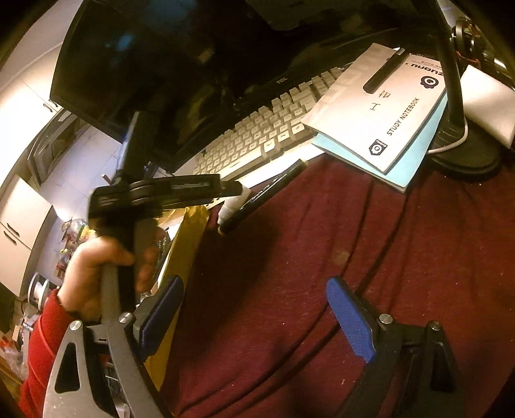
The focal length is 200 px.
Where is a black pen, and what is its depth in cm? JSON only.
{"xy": [294, 170], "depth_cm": 22.8}
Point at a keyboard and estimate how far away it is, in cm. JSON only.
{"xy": [272, 129], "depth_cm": 27.7}
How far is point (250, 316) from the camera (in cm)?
17.4
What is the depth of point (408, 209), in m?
0.121
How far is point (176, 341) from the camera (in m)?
0.217
